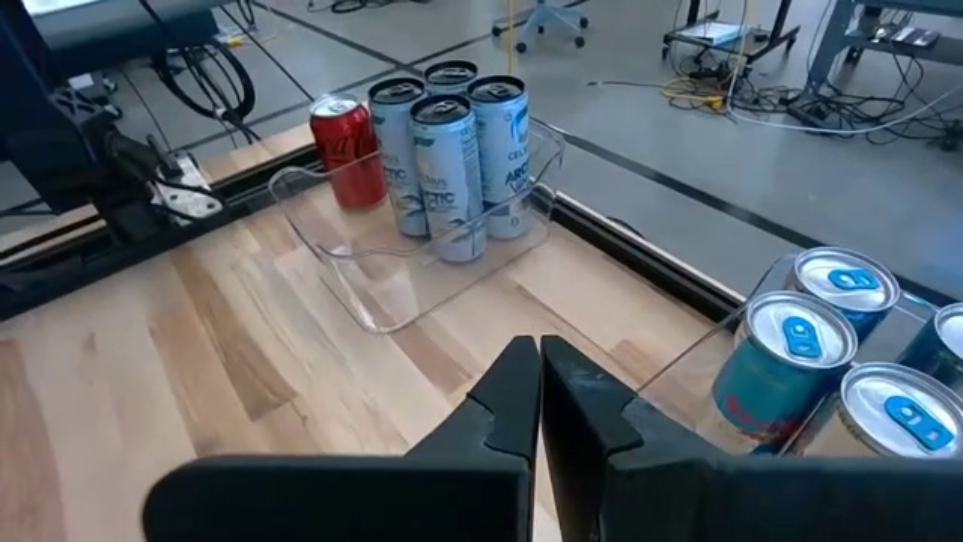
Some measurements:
Cropping steadily from the right border, which object starts losing pixels first: the red can at x=342, y=130 or the silver-and-blue soda can at x=497, y=92? Answer: the silver-and-blue soda can
A person faces the camera. To push the silver-and-blue soda can at x=497, y=92 toward the red can at x=342, y=130, which way should they slide it, their left or right? Answer: right
